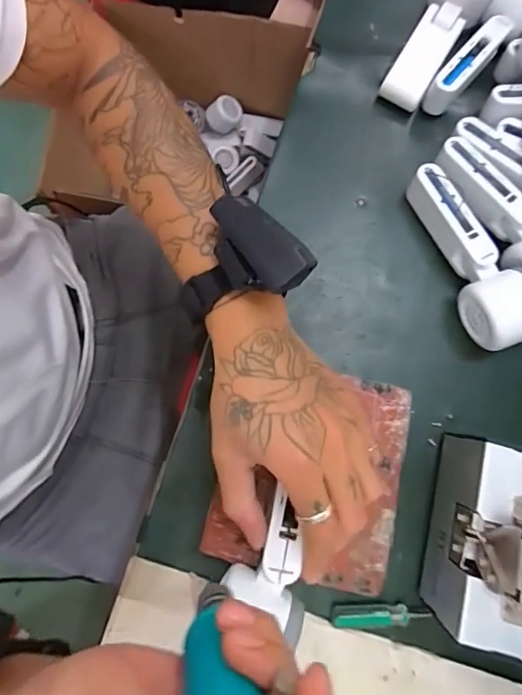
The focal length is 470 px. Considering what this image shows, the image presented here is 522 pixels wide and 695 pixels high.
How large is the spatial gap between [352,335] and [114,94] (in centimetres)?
26.5

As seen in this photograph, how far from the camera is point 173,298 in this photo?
55.7 cm

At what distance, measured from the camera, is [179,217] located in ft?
1.038

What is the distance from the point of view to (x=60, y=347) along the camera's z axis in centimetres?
41.4

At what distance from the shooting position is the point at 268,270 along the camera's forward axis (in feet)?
0.925

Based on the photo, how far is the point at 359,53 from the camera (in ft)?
1.447

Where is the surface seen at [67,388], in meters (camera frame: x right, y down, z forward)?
(-0.178, 0.034, 0.451)

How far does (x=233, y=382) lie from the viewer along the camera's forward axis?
302 mm

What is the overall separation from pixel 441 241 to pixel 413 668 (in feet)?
1.107

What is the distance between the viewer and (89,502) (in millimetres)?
534

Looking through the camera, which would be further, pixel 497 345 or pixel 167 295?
pixel 167 295

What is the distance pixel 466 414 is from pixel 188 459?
235 mm

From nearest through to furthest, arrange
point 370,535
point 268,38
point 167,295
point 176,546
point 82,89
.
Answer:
point 82,89 → point 370,535 → point 176,546 → point 167,295 → point 268,38

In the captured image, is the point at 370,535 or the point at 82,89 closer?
the point at 82,89

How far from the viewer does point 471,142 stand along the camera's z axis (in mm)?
392

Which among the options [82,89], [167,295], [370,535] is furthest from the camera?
[167,295]

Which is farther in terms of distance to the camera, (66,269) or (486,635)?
(66,269)

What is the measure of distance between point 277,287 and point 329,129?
23.7 centimetres

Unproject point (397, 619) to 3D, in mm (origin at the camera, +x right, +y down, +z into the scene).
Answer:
(103, 199, 378)

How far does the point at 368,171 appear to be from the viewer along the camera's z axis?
0.429m

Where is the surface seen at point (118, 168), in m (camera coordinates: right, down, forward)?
(-0.101, -0.129, 0.322)

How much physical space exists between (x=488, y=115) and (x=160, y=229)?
1.053 ft

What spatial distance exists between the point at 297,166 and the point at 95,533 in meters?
0.434
